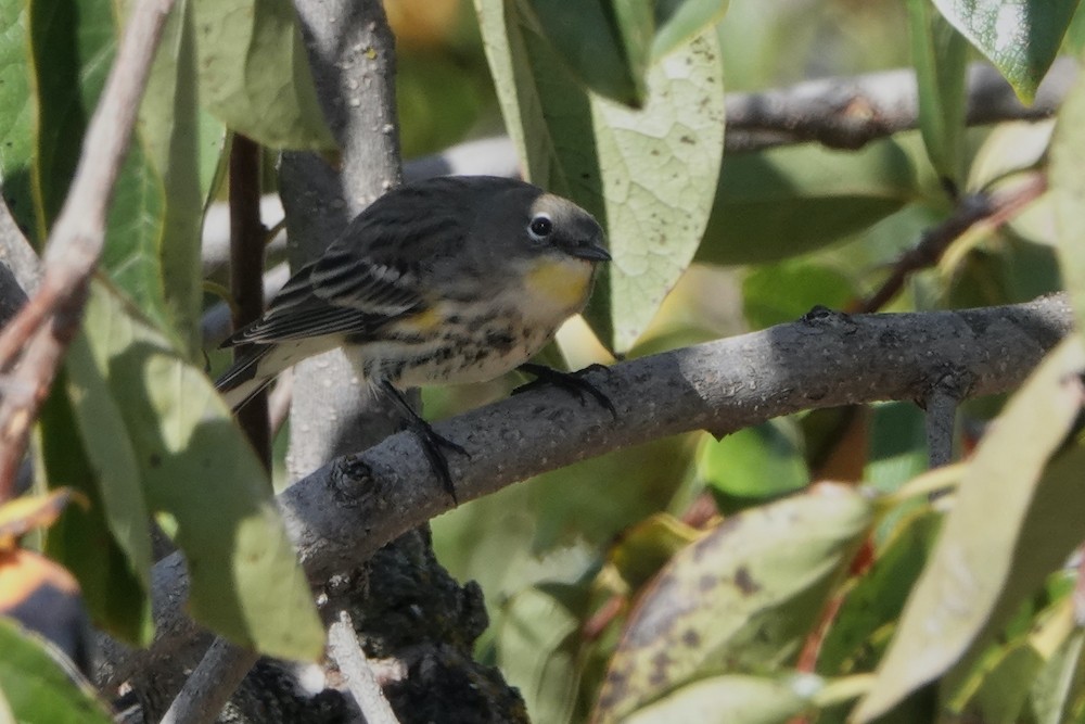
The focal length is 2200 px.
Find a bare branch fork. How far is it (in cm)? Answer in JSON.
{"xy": [646, 413], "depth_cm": 59.5}
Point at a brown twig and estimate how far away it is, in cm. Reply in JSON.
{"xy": [246, 270], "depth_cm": 68.8}
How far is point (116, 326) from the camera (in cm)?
43.8
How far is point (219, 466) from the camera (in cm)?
43.4
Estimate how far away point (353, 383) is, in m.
0.72
